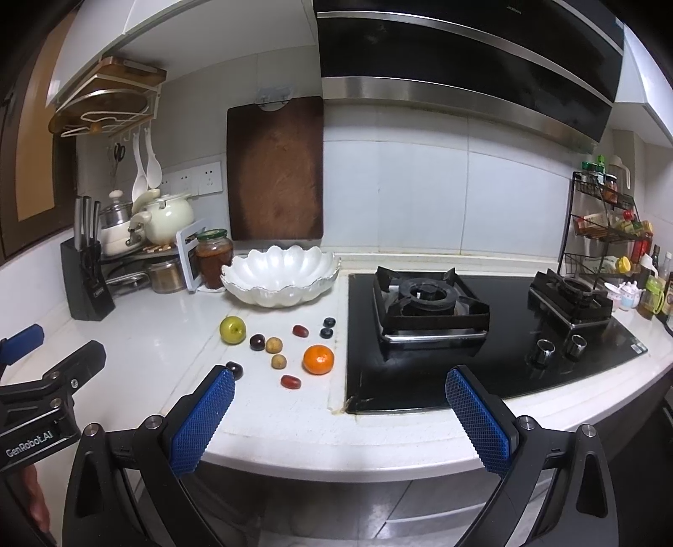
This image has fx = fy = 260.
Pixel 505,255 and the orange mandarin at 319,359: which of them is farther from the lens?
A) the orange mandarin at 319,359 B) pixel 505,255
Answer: B) pixel 505,255
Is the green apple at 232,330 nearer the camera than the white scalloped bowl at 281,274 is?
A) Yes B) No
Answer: A) Yes
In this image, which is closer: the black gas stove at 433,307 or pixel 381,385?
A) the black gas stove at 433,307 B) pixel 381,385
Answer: B) pixel 381,385
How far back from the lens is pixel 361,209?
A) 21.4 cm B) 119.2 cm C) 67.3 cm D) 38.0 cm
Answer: C) 67.3 cm
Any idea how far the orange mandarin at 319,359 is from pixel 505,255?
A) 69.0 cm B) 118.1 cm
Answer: A) 69.0 cm
